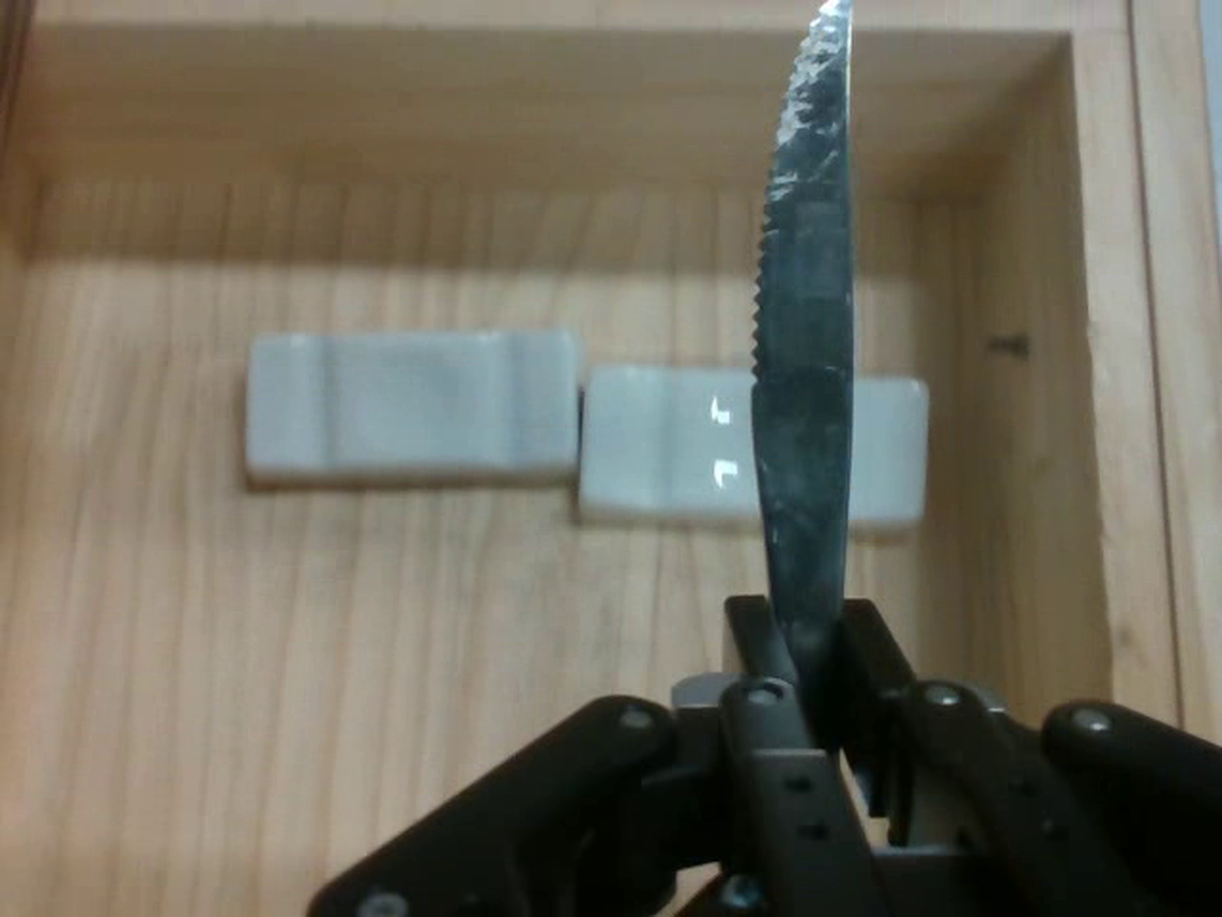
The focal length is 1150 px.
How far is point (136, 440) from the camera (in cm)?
37.3
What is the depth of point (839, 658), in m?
0.17
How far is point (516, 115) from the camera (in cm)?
34.9
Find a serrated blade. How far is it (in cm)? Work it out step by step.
Pixel: (812, 383)
Edge pixels: (757, 360), (854, 360)
Apparent span = 854 - 757 = 97 px
Physical span ~ 1.4 cm
Distance from the camera = focal length * physical span / apparent span = 1150 * 1.4 / 97 = 16.6 cm
